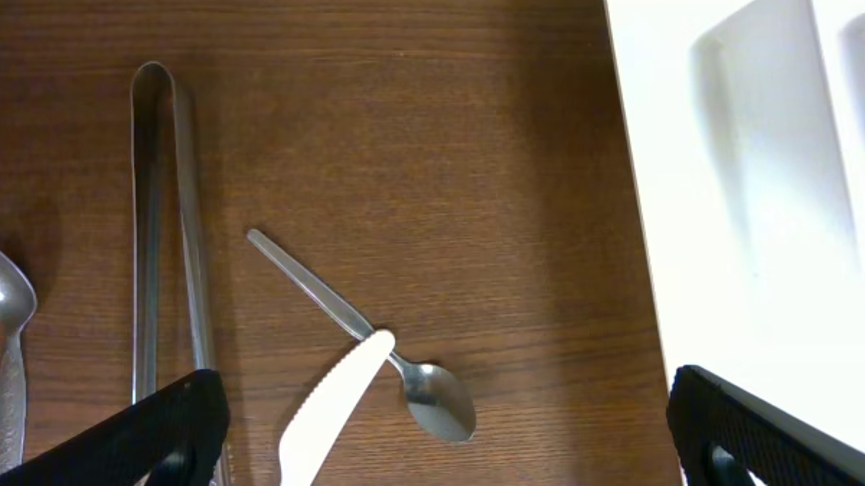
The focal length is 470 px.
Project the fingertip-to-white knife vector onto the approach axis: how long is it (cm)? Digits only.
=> 8.3
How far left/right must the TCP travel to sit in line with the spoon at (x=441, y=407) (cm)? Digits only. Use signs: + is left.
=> 0.4
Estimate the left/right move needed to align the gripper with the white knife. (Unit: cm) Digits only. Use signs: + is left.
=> 6.3
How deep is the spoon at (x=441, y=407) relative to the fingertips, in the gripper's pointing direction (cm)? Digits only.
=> 8.2
